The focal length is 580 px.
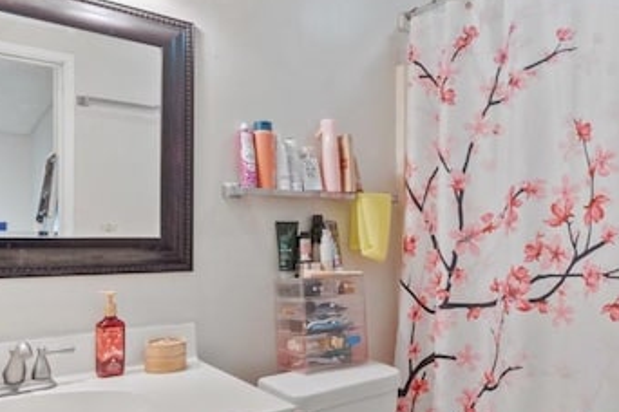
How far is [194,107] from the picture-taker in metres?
1.66

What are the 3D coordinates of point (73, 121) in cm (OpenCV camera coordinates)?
(-56, -20, 152)

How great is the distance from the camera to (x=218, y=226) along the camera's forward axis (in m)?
1.68

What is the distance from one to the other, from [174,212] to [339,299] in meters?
0.54

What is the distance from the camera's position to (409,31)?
2.01 meters

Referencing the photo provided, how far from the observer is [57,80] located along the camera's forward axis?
1.51 metres

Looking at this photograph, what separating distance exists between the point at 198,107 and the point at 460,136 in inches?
30.3

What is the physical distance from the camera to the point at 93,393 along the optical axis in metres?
1.32

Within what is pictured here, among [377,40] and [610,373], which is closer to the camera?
[610,373]

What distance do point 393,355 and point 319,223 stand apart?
597 mm

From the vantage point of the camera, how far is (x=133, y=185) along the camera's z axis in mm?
1574

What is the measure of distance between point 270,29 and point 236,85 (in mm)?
221

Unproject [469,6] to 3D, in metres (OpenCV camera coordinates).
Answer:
(0.49, -0.61, 1.75)

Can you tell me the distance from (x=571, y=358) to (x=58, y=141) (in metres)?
1.38

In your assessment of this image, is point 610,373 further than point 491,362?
No

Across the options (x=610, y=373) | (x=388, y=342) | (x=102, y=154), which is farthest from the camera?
(x=388, y=342)

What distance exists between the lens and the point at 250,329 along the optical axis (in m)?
1.72

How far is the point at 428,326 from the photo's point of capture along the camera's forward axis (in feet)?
5.94

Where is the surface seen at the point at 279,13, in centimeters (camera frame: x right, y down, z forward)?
(-8, -58, 183)

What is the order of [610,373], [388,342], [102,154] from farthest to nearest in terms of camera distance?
1. [388,342]
2. [102,154]
3. [610,373]

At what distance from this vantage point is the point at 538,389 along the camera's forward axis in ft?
4.80

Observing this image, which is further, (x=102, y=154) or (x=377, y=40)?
(x=377, y=40)

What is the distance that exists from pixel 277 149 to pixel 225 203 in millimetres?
219
